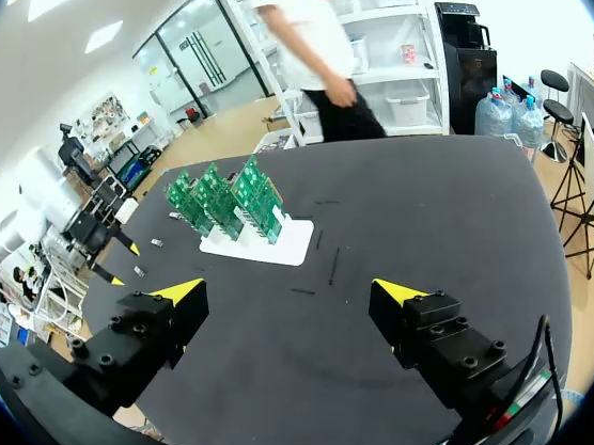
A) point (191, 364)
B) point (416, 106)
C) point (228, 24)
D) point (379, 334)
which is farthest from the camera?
point (228, 24)

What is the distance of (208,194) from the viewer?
0.31 m

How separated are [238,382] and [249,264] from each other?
0.19 m

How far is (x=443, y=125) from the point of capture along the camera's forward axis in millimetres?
1190

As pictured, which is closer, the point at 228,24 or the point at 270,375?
the point at 270,375

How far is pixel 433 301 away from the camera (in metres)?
0.07

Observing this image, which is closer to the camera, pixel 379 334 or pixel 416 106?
pixel 379 334

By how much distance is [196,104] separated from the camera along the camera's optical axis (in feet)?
12.17

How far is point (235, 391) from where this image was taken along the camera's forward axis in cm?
23.2

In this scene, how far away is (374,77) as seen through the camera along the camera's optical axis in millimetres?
1099

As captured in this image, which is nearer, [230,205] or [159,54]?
[230,205]

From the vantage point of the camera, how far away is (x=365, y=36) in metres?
1.19

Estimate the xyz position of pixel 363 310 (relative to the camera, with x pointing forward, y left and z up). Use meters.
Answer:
(0.252, -0.081, -0.108)

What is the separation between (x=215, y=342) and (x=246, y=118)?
316.5 cm

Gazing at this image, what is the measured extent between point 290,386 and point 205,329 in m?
0.17

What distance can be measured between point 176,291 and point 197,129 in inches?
170.75

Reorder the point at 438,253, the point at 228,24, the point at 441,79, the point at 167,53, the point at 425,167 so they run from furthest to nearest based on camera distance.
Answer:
the point at 167,53
the point at 228,24
the point at 441,79
the point at 425,167
the point at 438,253

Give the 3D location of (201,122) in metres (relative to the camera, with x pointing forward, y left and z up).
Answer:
(3.845, 1.899, 1.953)

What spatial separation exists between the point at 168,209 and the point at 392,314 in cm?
66.9

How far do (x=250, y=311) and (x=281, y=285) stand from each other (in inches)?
2.37

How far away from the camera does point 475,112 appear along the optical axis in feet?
3.29

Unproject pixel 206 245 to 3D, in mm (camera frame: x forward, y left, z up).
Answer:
(427, 181, -50)

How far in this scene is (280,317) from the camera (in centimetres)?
28.5
